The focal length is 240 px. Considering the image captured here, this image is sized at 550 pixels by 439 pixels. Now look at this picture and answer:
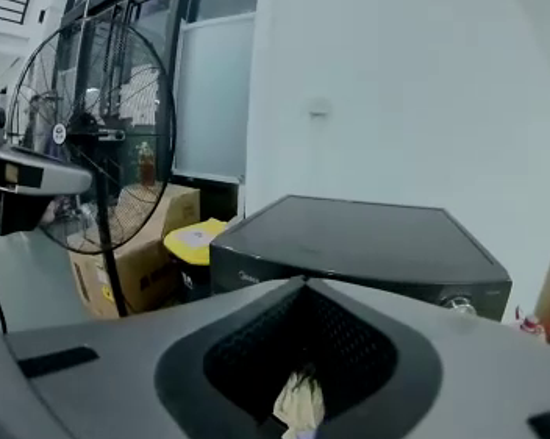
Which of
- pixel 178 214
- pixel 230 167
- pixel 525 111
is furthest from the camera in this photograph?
pixel 230 167

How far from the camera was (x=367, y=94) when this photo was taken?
936 millimetres

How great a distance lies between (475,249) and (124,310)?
1.265 m

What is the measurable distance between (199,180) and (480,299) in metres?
1.892

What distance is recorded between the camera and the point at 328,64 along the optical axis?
3.136 feet

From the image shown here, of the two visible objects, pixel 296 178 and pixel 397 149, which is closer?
pixel 397 149

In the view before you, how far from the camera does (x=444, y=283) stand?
34.4cm

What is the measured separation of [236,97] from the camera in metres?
1.558

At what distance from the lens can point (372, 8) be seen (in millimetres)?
785

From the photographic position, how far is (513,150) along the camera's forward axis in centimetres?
75.5

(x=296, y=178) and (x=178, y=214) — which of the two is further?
(x=178, y=214)

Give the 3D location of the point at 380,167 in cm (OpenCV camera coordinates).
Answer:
(49.2, -23.0, 102.1)

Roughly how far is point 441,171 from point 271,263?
0.943 m

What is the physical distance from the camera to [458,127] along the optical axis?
32.58 inches

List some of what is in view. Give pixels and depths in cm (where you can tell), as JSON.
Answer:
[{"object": "machine", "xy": [352, 236], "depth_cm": 54.8}, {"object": "clothes", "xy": [302, 403]}]

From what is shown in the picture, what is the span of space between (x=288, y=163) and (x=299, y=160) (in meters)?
0.061

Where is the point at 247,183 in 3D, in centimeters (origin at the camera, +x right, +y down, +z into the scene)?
(-15.0, -19.0, 128.0)

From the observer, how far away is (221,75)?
155.7 centimetres
